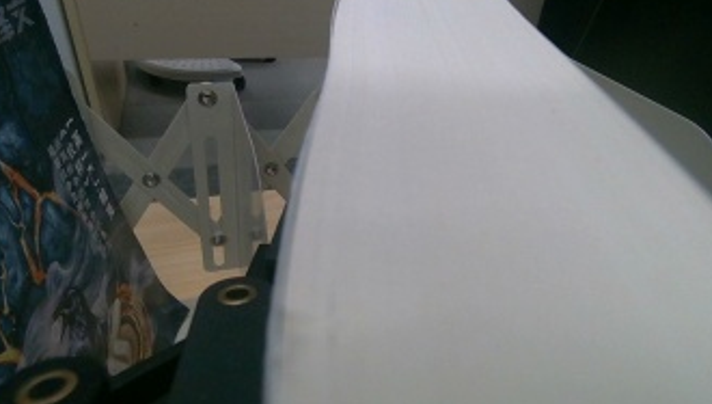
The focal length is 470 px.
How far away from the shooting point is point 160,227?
0.377 m

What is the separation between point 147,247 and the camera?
358 millimetres

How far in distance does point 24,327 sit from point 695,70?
1494 mm

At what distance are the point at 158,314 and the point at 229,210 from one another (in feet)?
0.244

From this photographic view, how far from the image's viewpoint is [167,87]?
1.916m

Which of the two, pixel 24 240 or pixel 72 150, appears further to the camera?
pixel 72 150

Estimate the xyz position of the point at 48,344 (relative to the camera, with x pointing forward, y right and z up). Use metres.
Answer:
(0.171, -0.113, -0.052)

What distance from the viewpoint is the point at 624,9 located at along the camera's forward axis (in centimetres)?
124.5

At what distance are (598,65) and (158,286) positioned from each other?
1.419 metres

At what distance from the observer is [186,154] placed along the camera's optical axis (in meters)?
0.281

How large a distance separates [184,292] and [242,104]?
1643mm

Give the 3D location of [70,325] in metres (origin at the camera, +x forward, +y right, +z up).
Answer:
(0.188, -0.115, -0.049)

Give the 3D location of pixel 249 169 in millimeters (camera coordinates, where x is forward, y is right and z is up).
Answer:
(272, -62, 19)

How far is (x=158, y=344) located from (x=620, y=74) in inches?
58.88

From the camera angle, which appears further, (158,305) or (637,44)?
(637,44)

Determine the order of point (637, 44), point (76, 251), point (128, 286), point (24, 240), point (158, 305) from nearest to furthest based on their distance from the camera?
point (24, 240)
point (76, 251)
point (128, 286)
point (158, 305)
point (637, 44)

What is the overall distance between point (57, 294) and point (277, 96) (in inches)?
72.75

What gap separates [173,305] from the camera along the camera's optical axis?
29.7 cm

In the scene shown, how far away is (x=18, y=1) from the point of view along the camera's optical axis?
0.574ft

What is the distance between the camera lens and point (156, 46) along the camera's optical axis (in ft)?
4.362

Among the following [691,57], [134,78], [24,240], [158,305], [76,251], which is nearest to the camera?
[24,240]

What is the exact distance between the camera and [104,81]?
1.483 m
